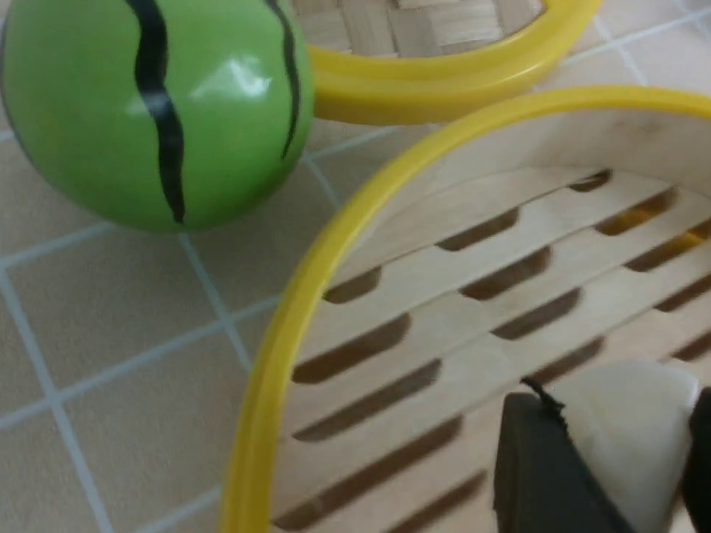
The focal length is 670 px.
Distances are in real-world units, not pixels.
Tell me the distance between point <406, 135> and point <0, 411>. Answer: 15.4 centimeters.
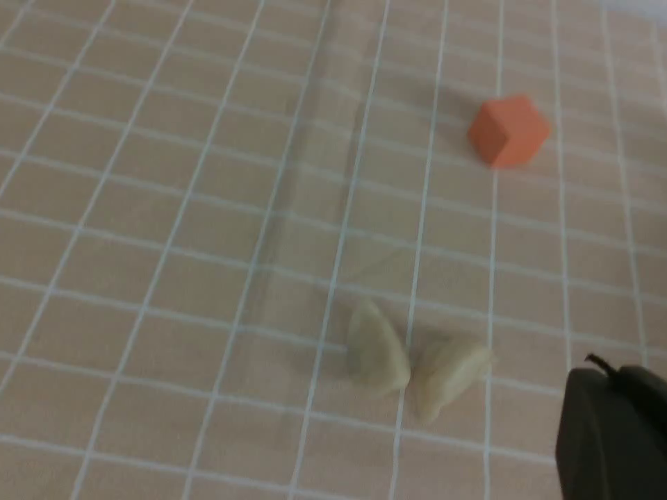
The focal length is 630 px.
Tell me the distance between point <406, 457> and point <629, 51>. Answer: 40.8 centimeters.
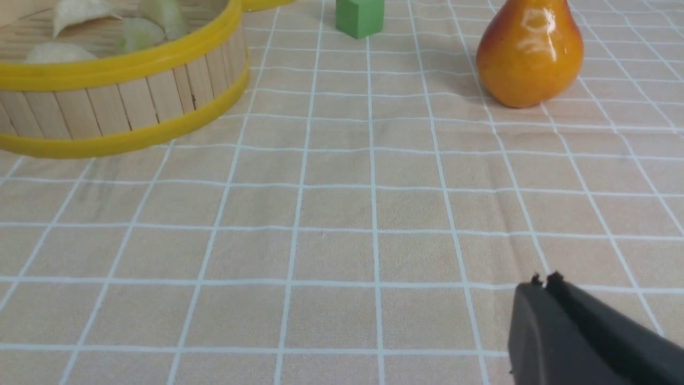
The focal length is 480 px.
Tell me the distance between point <413, 292> and point <476, 253>. Answer: 4.9 centimeters.
